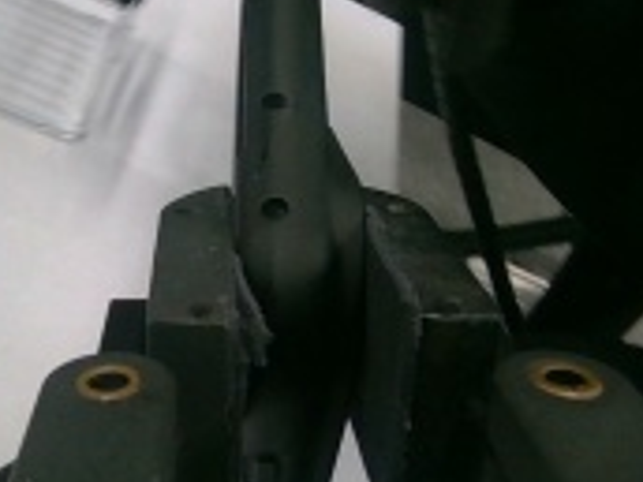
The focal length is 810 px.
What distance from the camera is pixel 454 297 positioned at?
78 millimetres

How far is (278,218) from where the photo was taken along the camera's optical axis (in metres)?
0.090

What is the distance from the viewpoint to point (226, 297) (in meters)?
0.076

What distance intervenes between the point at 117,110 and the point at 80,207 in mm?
66

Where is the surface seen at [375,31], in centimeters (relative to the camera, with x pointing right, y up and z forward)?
(3.2, 13.2, 52.2)

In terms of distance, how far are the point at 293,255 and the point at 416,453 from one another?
24mm

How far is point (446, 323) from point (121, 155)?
291mm

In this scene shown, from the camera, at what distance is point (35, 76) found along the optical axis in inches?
13.68

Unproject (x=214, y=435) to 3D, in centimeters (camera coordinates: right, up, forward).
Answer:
(-1.0, -1.8, 7.3)

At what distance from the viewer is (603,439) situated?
0.213 feet

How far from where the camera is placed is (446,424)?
76mm

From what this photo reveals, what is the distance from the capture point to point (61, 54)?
36.4cm

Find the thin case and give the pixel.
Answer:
(278, 155)

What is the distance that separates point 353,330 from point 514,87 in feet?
0.805

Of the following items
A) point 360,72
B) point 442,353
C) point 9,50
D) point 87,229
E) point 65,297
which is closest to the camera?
point 442,353

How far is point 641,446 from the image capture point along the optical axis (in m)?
0.064

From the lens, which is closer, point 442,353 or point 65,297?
point 442,353

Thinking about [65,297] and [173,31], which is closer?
[65,297]
